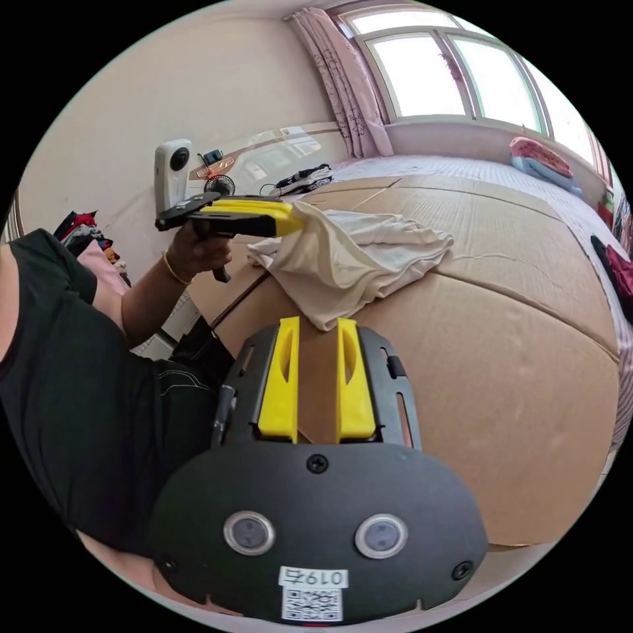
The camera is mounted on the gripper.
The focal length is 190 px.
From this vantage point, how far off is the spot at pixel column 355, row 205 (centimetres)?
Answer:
Approx. 62.5cm.
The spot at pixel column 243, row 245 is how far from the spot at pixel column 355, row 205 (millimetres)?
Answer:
Approx. 477mm.
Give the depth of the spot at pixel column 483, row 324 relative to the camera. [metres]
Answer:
Approx. 0.194m.
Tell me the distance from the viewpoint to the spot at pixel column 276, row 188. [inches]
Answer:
Approx. 53.4in.
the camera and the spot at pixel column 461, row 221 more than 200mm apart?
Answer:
Yes.
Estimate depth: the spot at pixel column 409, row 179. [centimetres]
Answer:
Approx. 72.9cm.
